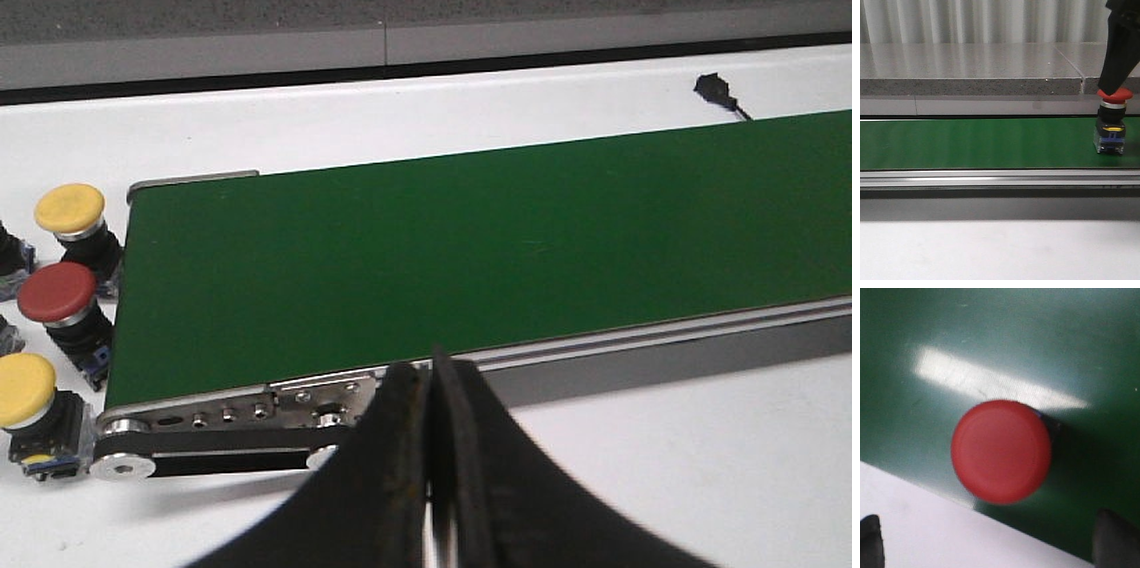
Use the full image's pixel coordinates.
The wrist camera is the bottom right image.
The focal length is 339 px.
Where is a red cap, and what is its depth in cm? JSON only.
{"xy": [1001, 451], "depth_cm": 11.2}
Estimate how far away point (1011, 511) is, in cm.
20.2
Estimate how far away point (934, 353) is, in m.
0.207
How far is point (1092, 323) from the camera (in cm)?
18.4
